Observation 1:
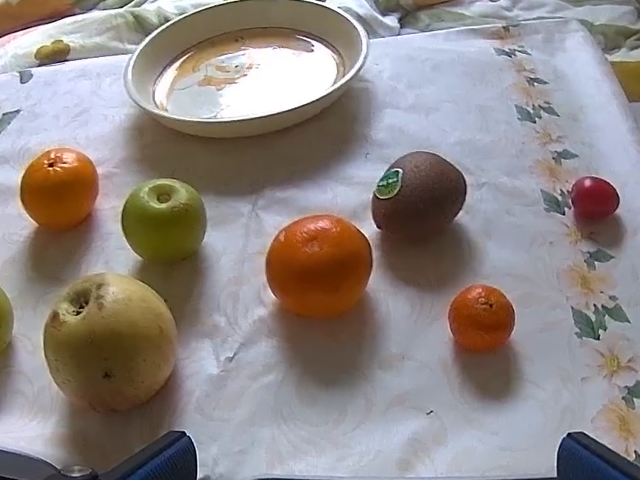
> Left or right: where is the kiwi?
right
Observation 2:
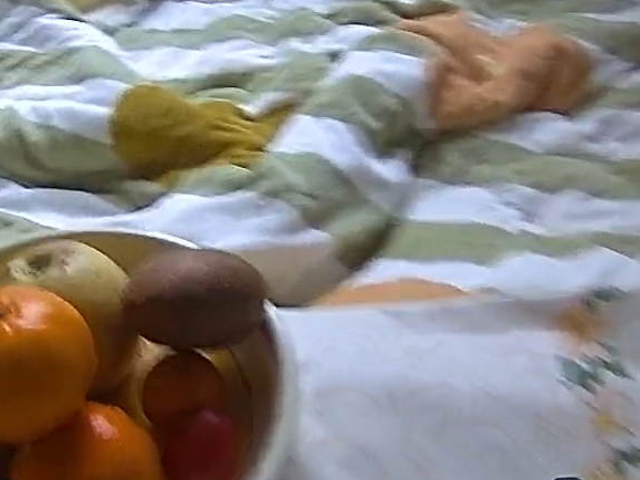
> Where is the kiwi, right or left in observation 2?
left
